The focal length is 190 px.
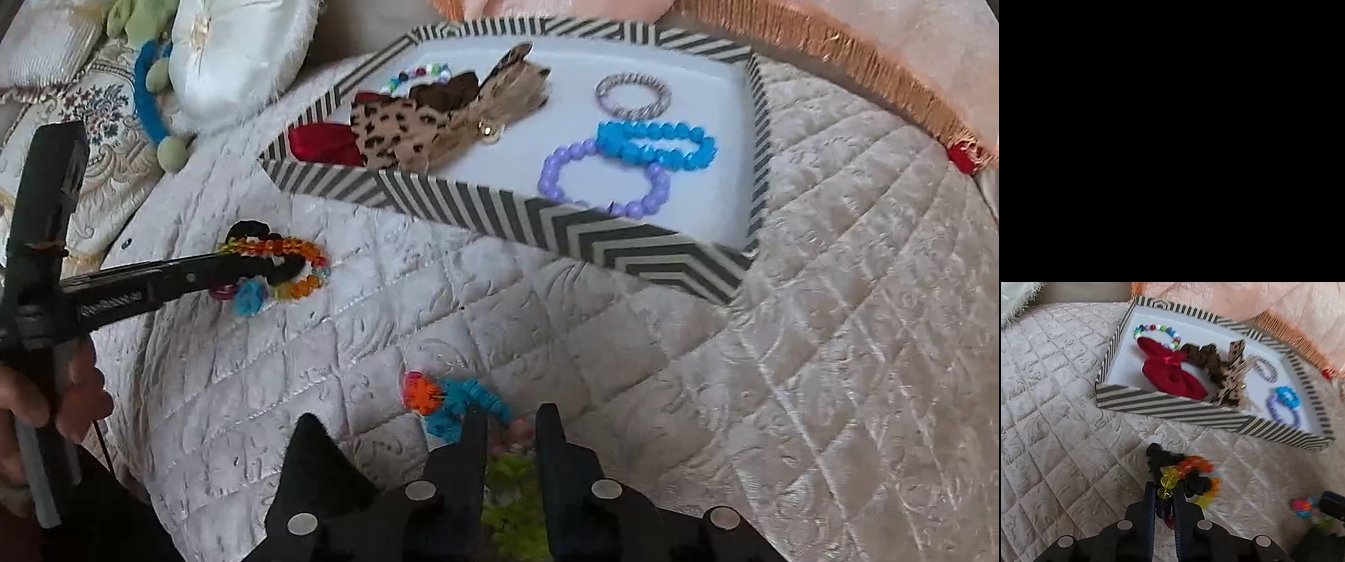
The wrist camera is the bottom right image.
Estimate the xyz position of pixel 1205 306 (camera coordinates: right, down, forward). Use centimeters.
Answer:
(7.2, -25.0, 35.5)

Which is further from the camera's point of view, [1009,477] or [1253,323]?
[1253,323]

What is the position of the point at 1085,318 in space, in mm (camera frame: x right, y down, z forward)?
(-148, -184, 274)

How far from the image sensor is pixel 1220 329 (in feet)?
1.076

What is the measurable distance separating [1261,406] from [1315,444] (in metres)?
0.100

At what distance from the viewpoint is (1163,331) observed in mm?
282

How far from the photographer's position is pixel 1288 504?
6.87 inches

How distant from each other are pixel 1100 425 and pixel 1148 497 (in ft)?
0.325

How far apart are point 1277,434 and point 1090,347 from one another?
0.863 feet

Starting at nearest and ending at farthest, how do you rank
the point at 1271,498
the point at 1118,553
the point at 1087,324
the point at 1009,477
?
the point at 1118,553, the point at 1009,477, the point at 1271,498, the point at 1087,324

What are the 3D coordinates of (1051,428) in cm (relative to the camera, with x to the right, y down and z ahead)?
(-11.3, 0.3, 15.4)

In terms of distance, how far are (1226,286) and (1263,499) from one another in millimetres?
400

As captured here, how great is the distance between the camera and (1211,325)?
322 millimetres

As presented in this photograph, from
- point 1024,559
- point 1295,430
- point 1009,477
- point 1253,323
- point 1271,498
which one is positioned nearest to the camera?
point 1024,559

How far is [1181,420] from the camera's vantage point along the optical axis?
0.194m

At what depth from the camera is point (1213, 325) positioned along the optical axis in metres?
0.321

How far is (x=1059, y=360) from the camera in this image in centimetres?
20.6

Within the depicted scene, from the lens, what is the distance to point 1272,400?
255 millimetres

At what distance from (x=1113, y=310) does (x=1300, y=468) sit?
40.8 centimetres

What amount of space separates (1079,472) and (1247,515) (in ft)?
0.510

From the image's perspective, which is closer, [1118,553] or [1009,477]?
[1118,553]

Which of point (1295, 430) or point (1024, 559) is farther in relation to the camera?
point (1295, 430)

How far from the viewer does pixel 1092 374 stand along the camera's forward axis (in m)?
0.205
